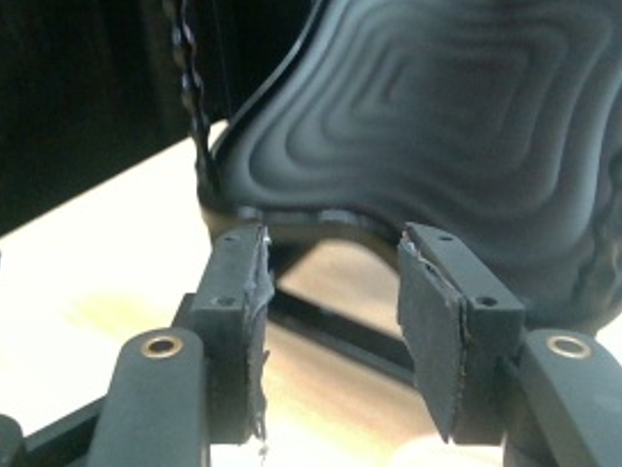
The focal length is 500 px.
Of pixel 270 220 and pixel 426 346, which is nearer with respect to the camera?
pixel 426 346

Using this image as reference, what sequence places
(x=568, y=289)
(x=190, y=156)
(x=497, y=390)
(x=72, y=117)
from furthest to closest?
(x=72, y=117) > (x=190, y=156) > (x=568, y=289) > (x=497, y=390)

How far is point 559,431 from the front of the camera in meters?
0.059

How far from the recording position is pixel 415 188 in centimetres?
31.1

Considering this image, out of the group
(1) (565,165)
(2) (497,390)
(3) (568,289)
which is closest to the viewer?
(2) (497,390)

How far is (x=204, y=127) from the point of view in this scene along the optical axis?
0.331m

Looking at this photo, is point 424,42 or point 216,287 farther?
point 424,42

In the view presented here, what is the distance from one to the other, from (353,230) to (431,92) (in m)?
0.120

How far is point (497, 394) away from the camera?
0.078 meters

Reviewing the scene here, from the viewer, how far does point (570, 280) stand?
0.816ft

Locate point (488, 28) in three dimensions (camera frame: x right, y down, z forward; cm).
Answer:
(12.2, -14.1, 34.7)

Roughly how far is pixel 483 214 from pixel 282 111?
172 mm

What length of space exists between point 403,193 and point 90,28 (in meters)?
1.142

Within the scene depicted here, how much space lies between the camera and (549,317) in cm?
24.3

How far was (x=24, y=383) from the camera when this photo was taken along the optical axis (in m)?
0.353

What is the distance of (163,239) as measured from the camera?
1.628ft

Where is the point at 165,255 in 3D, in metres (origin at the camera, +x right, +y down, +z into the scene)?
(-0.140, 0.021, 0.473)

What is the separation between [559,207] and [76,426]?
0.271 metres

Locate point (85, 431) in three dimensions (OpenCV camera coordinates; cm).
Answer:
(-2.9, 2.6, 6.3)

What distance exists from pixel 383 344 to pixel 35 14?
1.131 meters

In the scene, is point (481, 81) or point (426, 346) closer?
point (426, 346)

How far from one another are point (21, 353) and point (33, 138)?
3.184 ft

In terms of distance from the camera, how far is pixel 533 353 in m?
0.068
